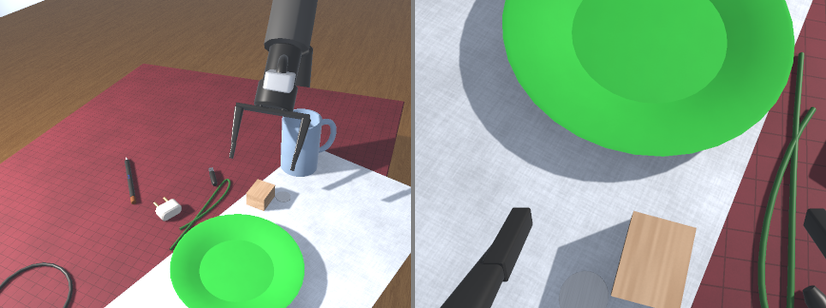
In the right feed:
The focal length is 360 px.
Comparing the block at 654,262 with the surface at 785,73, the object at greater depth is the surface at 785,73.
The estimated depth of the plate at 651,67 from the camera is 9.1in.
Between the surface at 746,139 and the surface at 632,247, the more distant from the lens is the surface at 746,139.
The depth at the surface at 791,271 is 7.5in.
In this image, the depth of the surface at 489,44 is roughly 9.3in.
From where the picture was taken, the surface at 805,42 is about 9.7in away.
